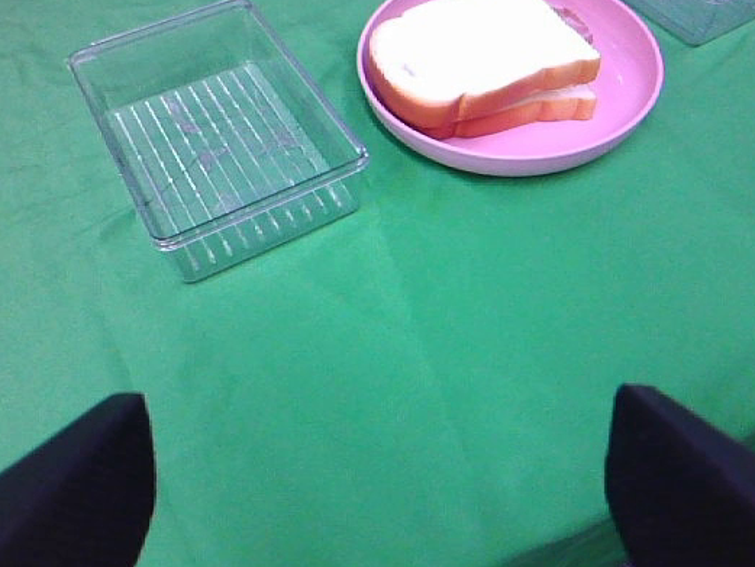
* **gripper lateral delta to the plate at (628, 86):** right 182 millimeters
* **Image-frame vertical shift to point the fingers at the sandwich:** up
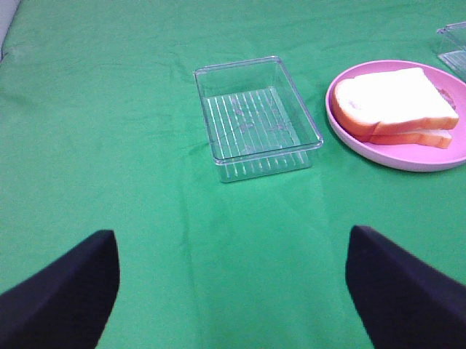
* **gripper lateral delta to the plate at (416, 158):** right 241 millimeters
